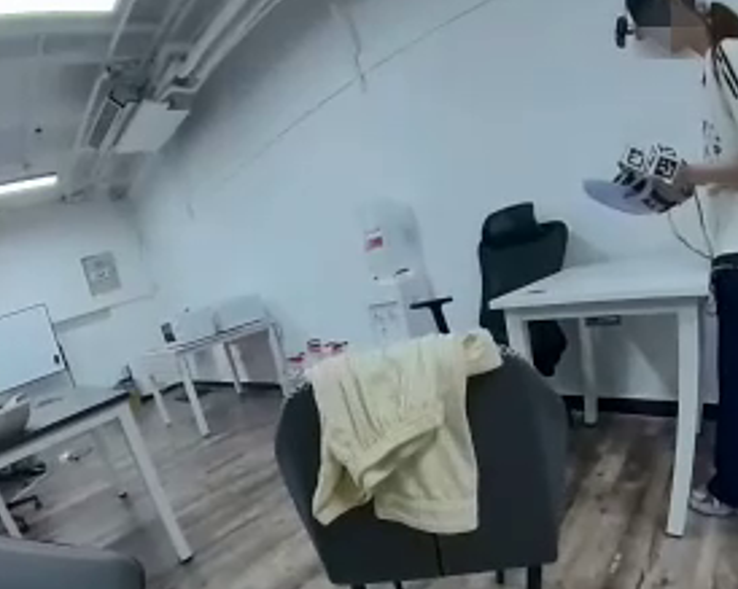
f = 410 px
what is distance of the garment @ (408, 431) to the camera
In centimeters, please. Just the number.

38.1

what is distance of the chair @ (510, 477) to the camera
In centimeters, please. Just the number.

47.0

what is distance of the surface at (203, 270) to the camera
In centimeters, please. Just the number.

419.3

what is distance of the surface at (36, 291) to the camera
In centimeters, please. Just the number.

414.7

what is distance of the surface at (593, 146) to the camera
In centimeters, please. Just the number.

173.8

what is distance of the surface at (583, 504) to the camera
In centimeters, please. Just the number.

120.8

